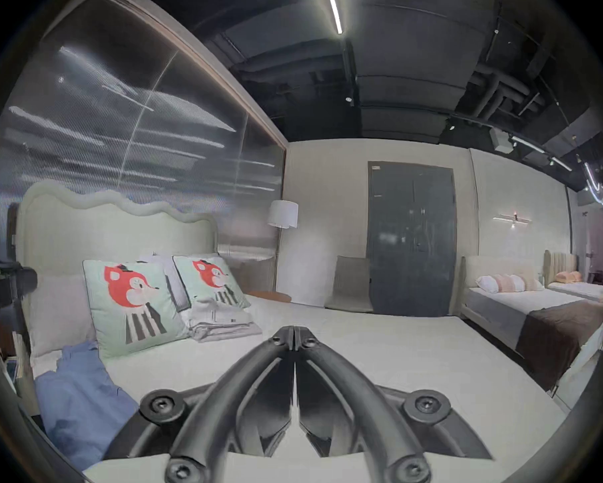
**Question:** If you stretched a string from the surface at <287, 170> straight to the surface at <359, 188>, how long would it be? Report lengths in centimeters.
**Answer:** About 122.7 centimeters apart.

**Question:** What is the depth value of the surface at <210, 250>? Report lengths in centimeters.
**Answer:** Close to 147.7 centimeters.

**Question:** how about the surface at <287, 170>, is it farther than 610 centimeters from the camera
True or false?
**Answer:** false

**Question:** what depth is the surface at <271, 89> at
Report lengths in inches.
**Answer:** Approximately 106.3 inches.

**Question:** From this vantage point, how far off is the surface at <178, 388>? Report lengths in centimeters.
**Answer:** Somewhere near 34.4 centimeters.

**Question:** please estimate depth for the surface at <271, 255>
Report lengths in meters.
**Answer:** Close to 2.788 meters.

